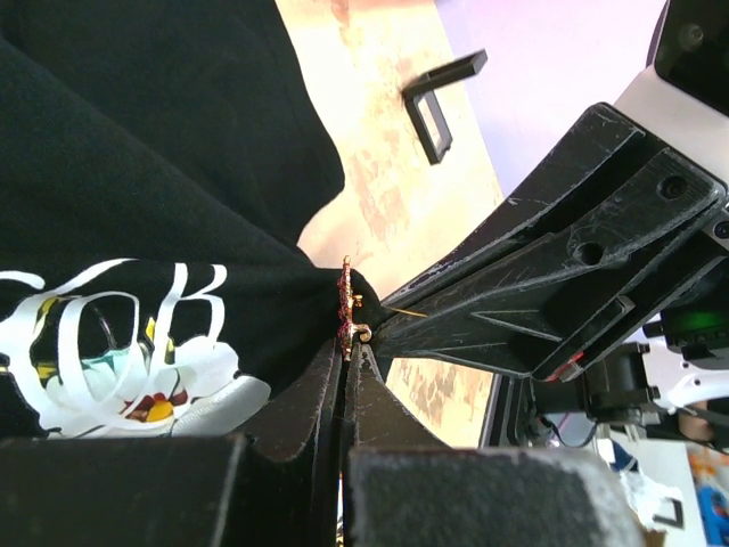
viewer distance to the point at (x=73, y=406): 4.8 inches
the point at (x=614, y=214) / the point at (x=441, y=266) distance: 2.4 inches
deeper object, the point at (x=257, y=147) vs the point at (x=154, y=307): the point at (x=257, y=147)
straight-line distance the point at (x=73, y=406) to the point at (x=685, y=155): 8.2 inches
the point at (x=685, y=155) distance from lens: 5.9 inches
